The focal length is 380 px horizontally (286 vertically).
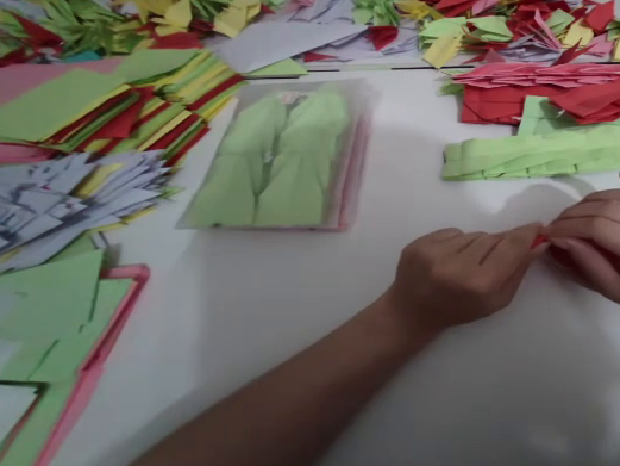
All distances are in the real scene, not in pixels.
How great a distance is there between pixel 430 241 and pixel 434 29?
15.57 inches

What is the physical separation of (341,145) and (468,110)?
5.90 inches

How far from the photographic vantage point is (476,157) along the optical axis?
33.8 cm

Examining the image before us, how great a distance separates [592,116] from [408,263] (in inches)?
9.03

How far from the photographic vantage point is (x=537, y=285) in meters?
0.273

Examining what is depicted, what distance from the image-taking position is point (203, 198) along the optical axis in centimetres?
42.2

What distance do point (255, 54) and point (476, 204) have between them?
45.1 centimetres

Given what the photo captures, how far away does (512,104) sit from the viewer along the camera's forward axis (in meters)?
0.338

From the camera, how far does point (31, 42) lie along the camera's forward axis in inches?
30.30

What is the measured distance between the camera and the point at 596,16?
13.17 inches

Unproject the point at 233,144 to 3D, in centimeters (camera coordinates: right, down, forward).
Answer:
(-7.3, -12.0, 43.5)

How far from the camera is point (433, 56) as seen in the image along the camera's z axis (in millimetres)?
435

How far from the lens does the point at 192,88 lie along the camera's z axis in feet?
1.789

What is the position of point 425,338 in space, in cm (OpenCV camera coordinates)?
(7.6, 9.5, 26.4)

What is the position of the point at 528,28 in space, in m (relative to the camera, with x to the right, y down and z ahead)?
(0.244, -0.331, 0.361)

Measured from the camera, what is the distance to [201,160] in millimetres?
528
